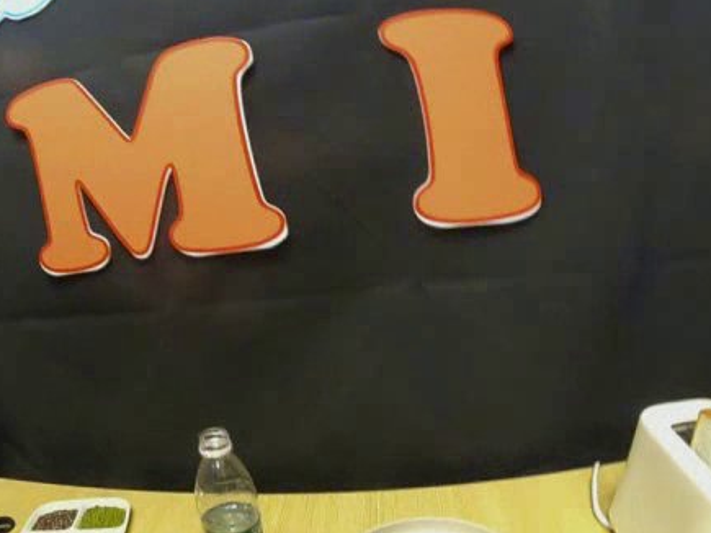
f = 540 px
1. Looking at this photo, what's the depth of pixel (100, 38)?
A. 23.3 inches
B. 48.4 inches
A. 23.3 inches
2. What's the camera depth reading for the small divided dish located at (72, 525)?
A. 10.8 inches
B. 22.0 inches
B. 22.0 inches
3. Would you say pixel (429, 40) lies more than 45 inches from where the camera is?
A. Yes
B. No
B. No
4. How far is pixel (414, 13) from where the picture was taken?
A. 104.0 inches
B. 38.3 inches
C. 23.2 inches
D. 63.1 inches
C. 23.2 inches
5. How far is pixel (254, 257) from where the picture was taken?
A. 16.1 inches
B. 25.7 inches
B. 25.7 inches
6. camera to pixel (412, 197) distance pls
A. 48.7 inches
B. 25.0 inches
B. 25.0 inches
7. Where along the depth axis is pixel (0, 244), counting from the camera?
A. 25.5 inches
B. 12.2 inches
A. 25.5 inches
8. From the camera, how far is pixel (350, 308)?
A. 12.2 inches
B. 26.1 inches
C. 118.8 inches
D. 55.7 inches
B. 26.1 inches
